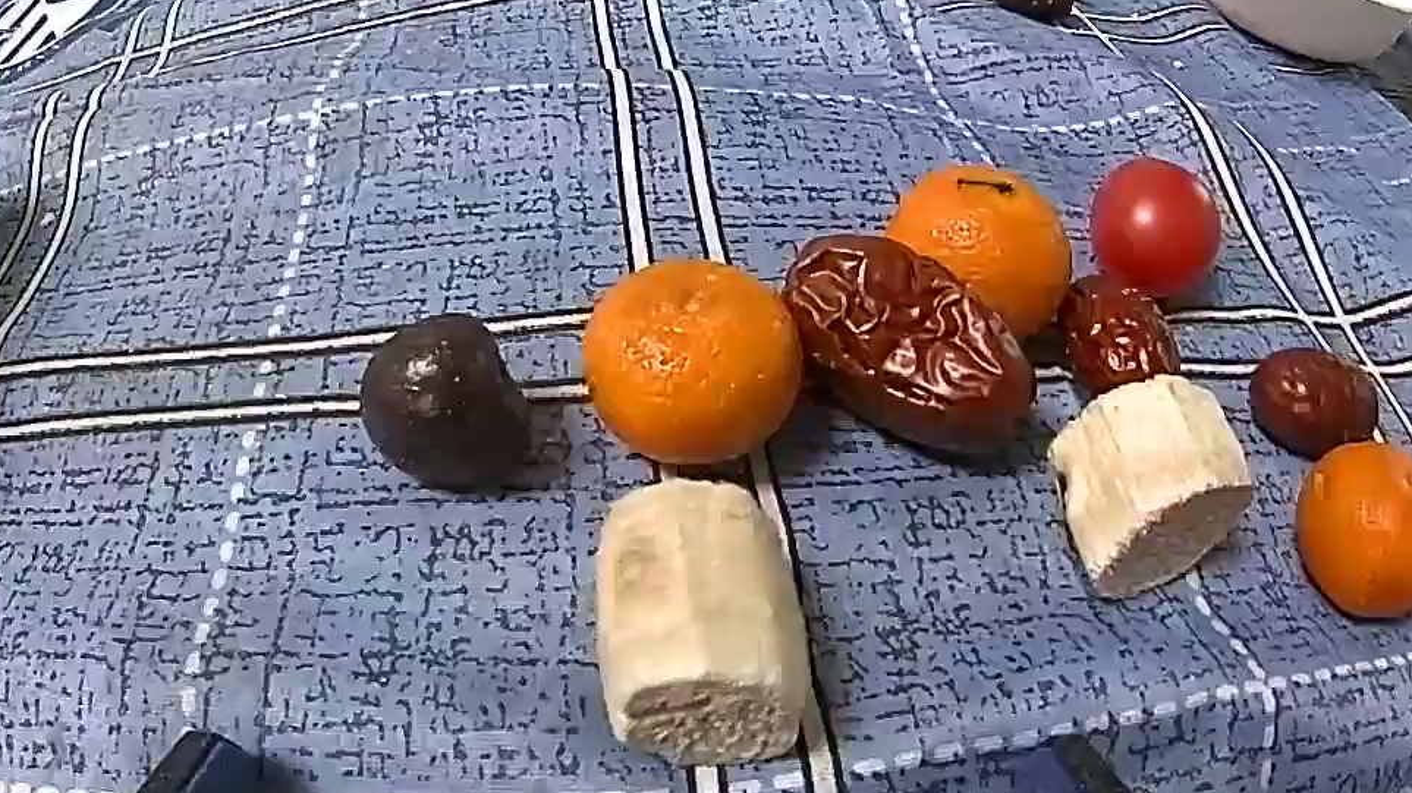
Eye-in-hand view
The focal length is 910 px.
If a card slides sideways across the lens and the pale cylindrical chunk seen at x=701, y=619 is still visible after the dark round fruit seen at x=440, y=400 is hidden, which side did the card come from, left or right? left
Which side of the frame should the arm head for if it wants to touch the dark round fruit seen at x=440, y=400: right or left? left
